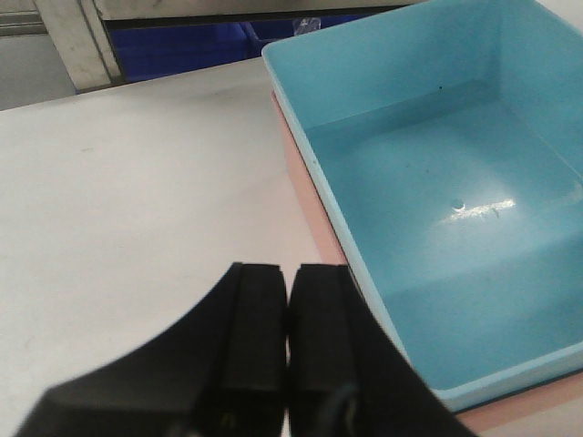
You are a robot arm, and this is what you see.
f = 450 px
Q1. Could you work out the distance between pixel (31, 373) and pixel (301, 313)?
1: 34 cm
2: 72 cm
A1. 1

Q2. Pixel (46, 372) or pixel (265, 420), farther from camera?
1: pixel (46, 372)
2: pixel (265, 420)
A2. 1

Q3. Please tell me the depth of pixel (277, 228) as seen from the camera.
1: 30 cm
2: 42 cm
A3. 2

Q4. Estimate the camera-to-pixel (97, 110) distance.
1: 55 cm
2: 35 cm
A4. 1

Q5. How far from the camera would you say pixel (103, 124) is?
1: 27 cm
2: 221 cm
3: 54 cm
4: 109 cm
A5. 3

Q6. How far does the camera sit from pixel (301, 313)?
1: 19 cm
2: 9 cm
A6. 2

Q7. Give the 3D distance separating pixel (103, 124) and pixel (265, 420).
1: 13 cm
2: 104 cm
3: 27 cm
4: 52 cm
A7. 4

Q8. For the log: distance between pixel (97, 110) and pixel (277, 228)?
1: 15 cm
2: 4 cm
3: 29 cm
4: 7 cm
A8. 3

